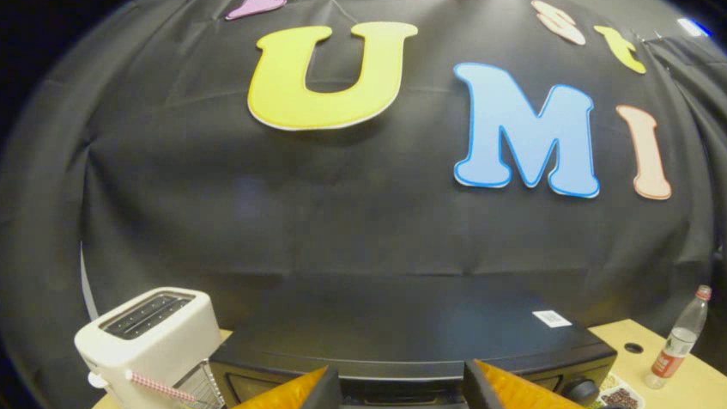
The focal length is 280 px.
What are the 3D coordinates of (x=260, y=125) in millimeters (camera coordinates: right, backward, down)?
(-198, -483, -176)

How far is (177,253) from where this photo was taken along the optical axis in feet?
1.57

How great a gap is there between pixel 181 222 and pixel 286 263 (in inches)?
9.88

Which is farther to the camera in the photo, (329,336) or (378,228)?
(378,228)

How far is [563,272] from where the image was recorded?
0.46 metres

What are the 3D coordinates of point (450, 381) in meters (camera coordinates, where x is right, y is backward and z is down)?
(0.054, -0.135, 0.127)

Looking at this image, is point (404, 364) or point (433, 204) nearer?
point (404, 364)

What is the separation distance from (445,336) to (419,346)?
0.03m

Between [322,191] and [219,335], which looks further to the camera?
[322,191]

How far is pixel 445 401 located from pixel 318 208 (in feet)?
1.33

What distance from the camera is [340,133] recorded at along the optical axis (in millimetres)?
486

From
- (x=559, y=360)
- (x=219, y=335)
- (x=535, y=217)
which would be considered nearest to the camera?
(x=559, y=360)

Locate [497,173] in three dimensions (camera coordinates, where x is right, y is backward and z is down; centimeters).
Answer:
(25.3, -48.1, -7.5)

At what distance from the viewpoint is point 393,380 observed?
0.14 m

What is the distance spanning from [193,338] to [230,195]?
0.30 meters

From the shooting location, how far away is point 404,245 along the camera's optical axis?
1.590 ft

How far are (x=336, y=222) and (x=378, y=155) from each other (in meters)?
0.16

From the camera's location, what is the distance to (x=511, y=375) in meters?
0.10

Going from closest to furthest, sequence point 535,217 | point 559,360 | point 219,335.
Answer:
point 559,360 → point 219,335 → point 535,217

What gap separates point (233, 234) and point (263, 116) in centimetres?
26.0

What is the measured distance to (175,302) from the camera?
0.30m

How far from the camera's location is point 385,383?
137mm

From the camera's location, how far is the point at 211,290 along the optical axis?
48.4 cm
